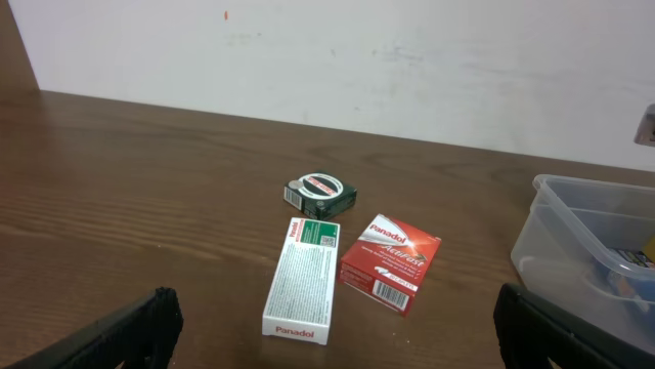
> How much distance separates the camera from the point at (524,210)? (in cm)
45.4
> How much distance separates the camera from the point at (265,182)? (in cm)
43.6
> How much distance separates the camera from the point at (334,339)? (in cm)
25.9
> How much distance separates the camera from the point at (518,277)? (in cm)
34.5
